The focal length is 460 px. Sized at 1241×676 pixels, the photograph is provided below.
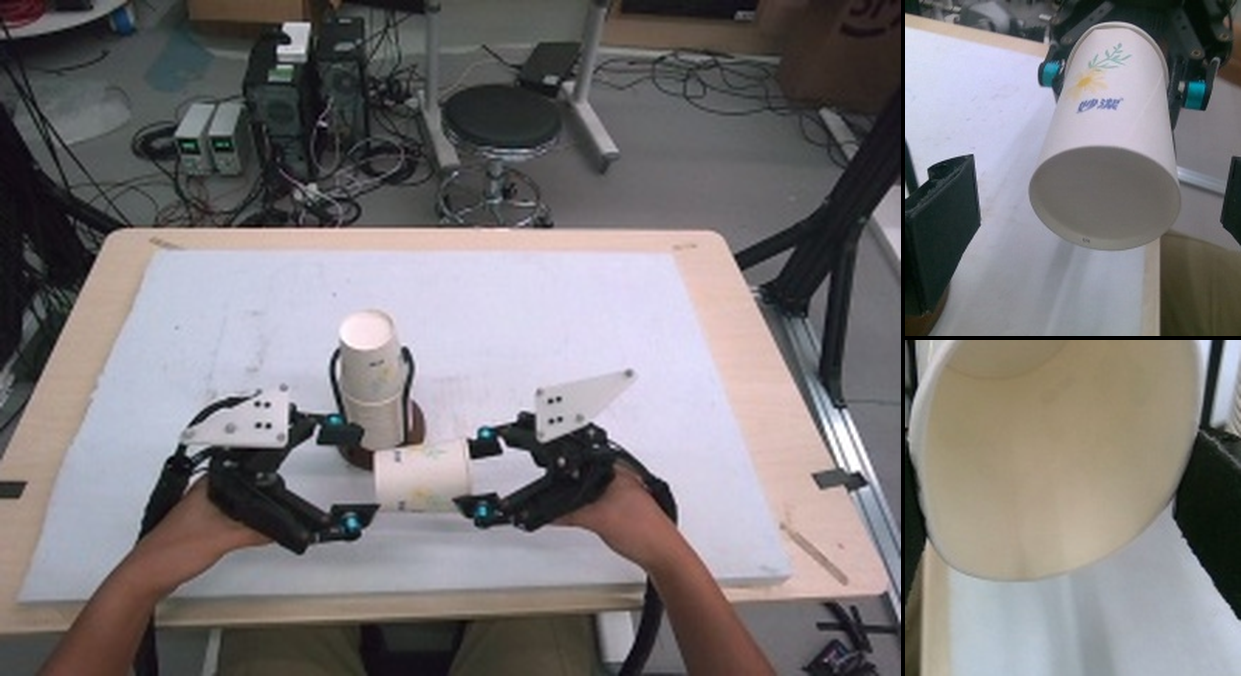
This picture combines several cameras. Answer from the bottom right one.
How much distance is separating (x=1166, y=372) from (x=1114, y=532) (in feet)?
0.129

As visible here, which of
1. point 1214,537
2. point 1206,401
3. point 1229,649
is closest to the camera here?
point 1214,537

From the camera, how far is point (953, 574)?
0.241 meters

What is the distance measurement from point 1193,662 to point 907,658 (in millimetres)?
258

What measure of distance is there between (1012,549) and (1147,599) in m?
0.131

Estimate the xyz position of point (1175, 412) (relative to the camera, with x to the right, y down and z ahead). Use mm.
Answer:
(22, -21, 100)

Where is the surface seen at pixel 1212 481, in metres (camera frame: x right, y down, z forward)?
(0.027, -0.006, 0.094)

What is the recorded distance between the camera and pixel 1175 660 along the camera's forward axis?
0.207m

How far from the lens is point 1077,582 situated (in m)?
0.234

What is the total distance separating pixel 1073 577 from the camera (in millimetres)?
237

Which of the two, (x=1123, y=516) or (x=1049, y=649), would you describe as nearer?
(x=1123, y=516)

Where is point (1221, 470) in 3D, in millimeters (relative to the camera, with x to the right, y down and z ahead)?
(28, -7, 91)

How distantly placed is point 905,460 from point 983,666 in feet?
0.492

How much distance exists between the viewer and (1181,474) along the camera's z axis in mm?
105

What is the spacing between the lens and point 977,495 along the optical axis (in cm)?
11.2

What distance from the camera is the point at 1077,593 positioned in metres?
0.230

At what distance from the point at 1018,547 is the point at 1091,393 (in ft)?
0.167

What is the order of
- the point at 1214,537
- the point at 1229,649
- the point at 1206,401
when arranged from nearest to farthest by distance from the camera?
1. the point at 1214,537
2. the point at 1229,649
3. the point at 1206,401

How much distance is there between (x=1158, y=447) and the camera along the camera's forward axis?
0.106 metres

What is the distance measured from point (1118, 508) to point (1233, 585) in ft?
0.111

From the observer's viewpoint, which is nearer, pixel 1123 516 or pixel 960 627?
pixel 1123 516

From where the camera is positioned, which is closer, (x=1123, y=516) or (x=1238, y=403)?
(x=1123, y=516)

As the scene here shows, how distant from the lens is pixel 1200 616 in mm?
219
